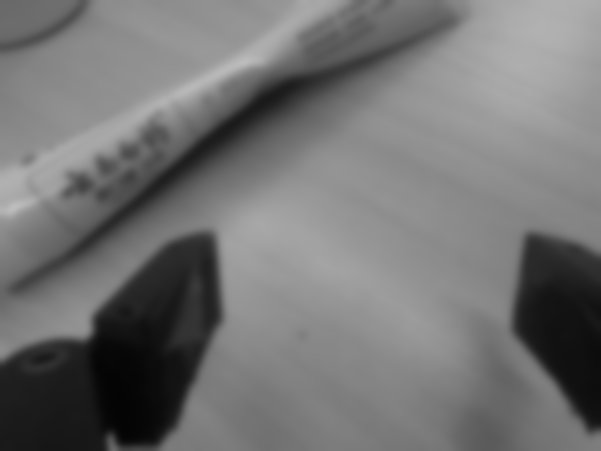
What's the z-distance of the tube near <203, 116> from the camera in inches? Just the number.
5.2
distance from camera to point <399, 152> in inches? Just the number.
5.9
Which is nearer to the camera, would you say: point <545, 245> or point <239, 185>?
point <545, 245>
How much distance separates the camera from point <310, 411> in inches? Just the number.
4.5
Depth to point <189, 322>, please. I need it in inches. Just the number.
3.1
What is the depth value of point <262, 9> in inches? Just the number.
7.8
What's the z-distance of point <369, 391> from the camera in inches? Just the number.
4.5
